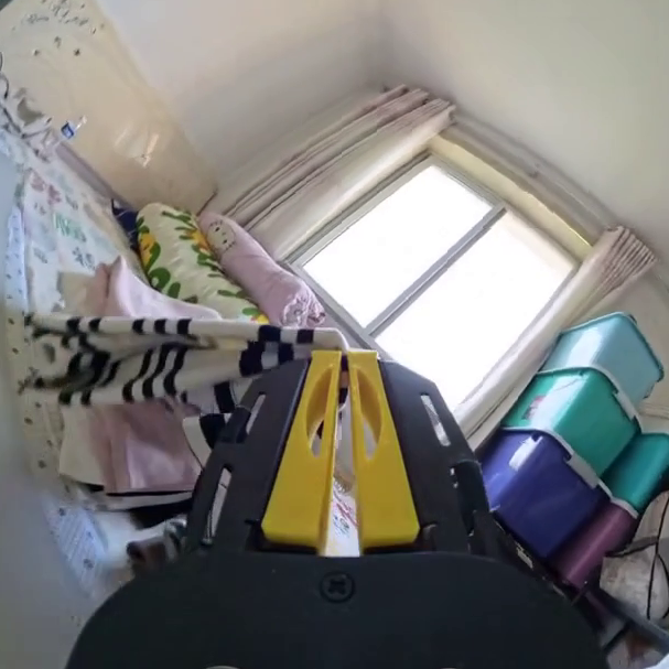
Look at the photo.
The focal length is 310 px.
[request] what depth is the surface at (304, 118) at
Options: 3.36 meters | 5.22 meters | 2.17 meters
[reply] 2.17 meters
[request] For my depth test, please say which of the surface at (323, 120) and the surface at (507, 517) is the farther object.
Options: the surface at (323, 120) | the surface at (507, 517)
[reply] the surface at (323, 120)
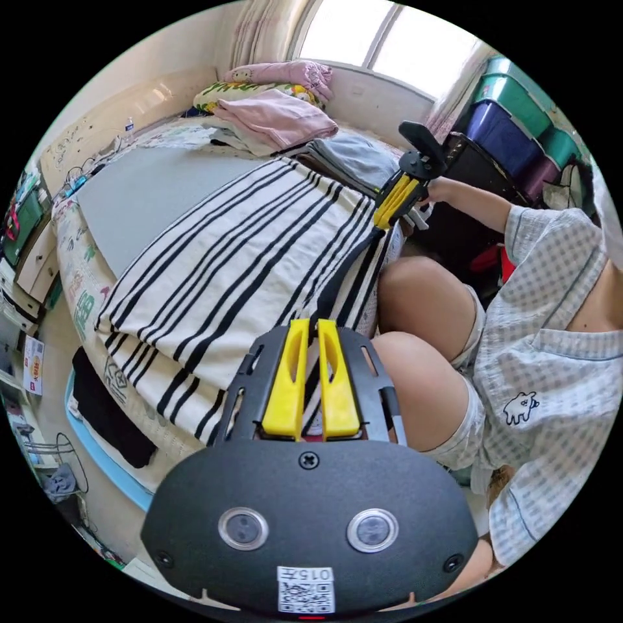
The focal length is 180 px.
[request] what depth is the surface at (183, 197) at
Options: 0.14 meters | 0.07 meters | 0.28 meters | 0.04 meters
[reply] 0.28 meters
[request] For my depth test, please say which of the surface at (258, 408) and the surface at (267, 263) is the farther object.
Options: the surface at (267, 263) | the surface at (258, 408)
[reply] the surface at (267, 263)
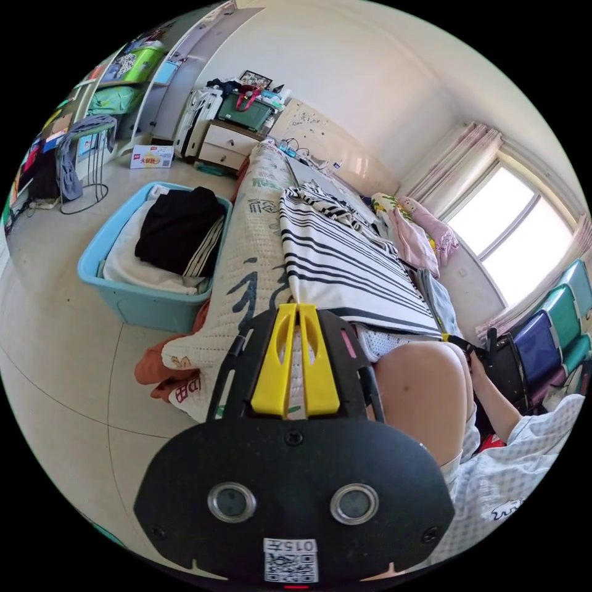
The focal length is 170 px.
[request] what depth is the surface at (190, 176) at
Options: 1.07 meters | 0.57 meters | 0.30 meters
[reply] 1.07 meters
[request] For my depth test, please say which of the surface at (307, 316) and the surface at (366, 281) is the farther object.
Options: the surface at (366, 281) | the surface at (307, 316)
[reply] the surface at (366, 281)
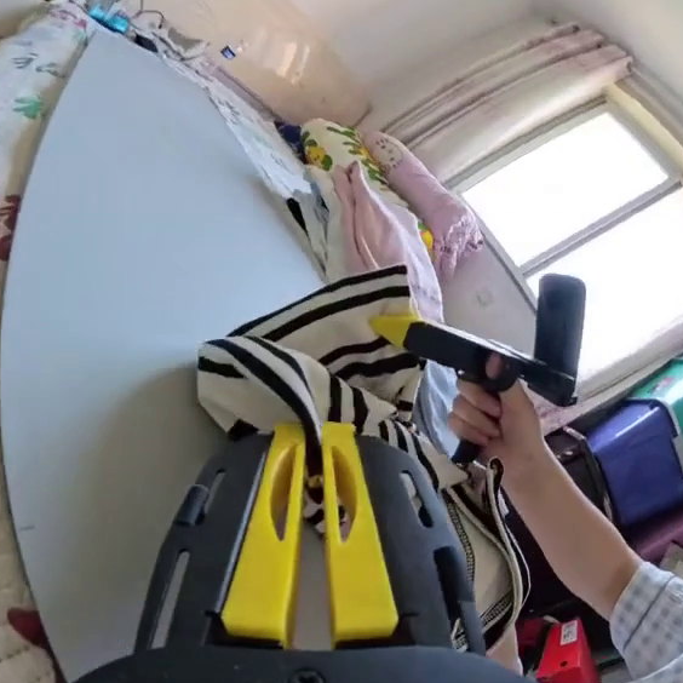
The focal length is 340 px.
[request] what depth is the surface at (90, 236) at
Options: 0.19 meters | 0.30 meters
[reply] 0.19 meters
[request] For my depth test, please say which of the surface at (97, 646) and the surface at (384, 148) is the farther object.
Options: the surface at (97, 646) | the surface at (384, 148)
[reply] the surface at (384, 148)
